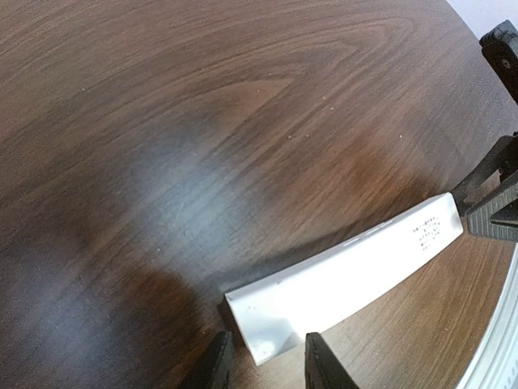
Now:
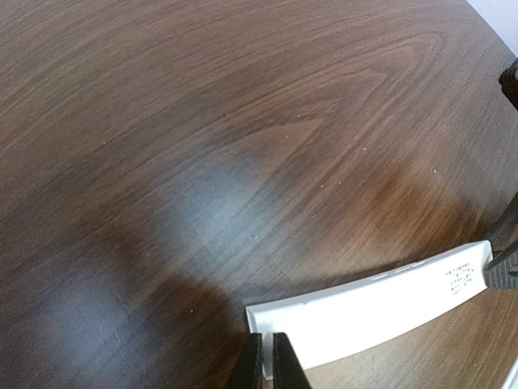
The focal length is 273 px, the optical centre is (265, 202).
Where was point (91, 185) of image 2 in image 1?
[68, 127]
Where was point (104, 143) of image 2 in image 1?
[83, 89]
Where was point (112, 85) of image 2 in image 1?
[95, 39]
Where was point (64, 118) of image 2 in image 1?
[46, 68]
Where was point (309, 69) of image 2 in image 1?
[282, 36]
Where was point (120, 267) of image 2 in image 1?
[89, 205]
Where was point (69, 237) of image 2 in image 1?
[41, 177]
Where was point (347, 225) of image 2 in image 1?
[314, 174]
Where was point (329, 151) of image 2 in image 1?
[298, 107]
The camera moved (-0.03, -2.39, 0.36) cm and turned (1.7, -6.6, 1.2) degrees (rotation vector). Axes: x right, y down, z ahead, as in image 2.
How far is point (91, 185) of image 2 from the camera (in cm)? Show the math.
Same point in image 1: (68, 127)
Lens distortion: too large to triangulate
Depth by eye ≈ 11.8 cm
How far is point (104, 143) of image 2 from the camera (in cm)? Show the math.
Same point in image 1: (83, 89)
Lens distortion: too large to triangulate
Depth by eye ≈ 12.5 cm
